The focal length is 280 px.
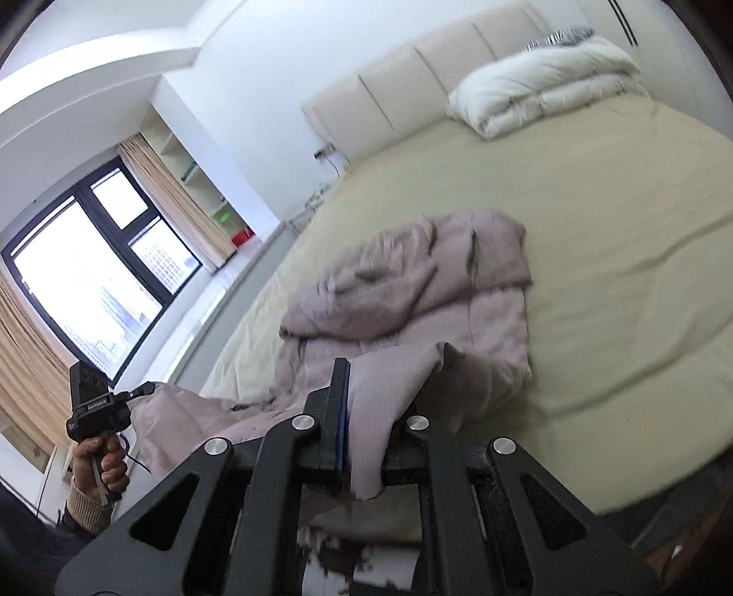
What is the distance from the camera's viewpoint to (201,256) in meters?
2.595

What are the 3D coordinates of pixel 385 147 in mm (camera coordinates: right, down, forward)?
(188, -1119, 1810)

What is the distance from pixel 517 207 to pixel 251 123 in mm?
2482

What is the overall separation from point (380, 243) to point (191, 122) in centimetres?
235.2

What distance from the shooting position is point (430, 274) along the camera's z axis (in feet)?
1.612

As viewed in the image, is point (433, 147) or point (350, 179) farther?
point (350, 179)

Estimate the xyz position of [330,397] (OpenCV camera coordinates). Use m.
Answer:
(-0.010, 0.033, 0.096)

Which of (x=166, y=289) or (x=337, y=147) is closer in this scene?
(x=337, y=147)

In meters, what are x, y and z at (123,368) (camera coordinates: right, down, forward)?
(-2.236, 0.616, 1.959)

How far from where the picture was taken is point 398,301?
0.492m

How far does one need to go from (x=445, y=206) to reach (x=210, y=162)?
228.4 centimetres

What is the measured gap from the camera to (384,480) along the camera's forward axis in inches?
2.90

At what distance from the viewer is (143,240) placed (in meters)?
2.313

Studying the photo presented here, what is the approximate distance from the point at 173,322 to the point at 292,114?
223.1 cm

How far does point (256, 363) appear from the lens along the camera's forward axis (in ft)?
2.253

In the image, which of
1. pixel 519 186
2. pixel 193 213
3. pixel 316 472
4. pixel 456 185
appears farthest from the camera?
pixel 193 213

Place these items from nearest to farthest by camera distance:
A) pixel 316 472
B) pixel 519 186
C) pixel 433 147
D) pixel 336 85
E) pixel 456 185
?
pixel 316 472 < pixel 519 186 < pixel 456 185 < pixel 433 147 < pixel 336 85

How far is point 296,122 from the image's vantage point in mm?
2006

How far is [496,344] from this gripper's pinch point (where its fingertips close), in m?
0.285

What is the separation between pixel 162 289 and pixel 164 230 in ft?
2.198

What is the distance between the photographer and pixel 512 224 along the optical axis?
0.475 metres

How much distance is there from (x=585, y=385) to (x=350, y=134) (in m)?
2.098

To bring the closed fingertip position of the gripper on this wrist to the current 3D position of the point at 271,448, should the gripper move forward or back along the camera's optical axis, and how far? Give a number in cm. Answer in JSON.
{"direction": "back", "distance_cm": 5.9}

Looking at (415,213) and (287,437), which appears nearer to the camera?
(287,437)

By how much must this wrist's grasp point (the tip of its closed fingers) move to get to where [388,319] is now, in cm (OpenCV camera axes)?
(5.1, -0.9, 36.3)

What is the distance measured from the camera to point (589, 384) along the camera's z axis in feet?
0.761

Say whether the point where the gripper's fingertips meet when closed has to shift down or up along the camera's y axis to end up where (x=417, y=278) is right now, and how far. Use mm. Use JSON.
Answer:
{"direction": "up", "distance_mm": 82}
